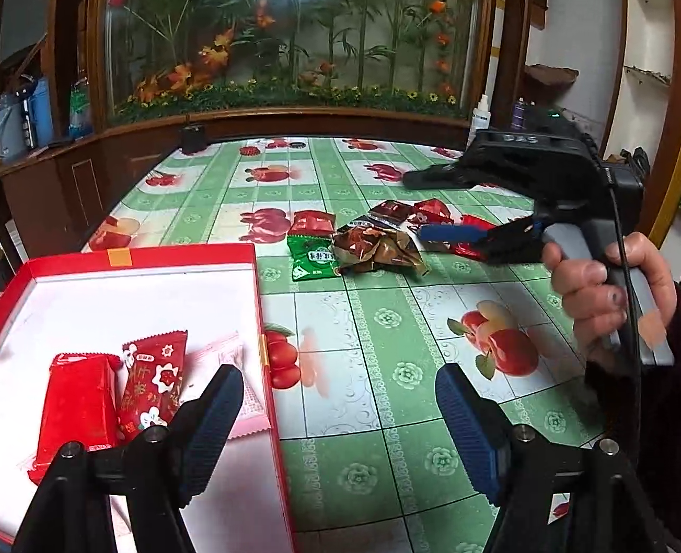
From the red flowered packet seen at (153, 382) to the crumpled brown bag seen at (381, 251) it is 0.219m.
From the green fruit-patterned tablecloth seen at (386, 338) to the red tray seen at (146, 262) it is 0.227m.
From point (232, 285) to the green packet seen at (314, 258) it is 0.082m.
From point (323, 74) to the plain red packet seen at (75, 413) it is 1.475m.
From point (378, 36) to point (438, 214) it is 1.295m.
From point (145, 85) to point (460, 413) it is 1.576m.
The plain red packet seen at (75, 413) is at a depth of 0.120m.
